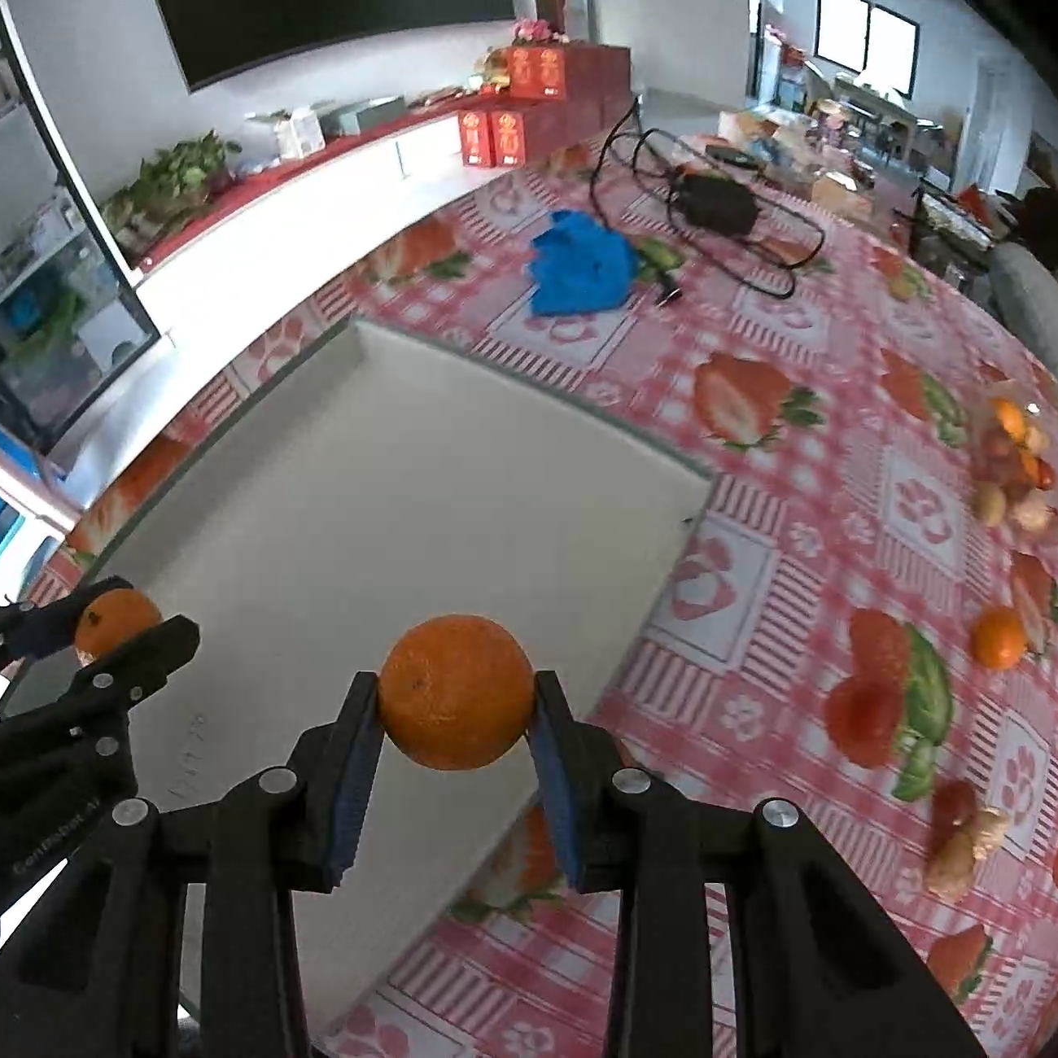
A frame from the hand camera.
distance from camera to the round orange @ [457, 677] - 10 centimeters
camera range to the blue cloth @ [583, 266] - 29 centimeters
the round orange @ [457, 677] grip opening - 3 centimeters
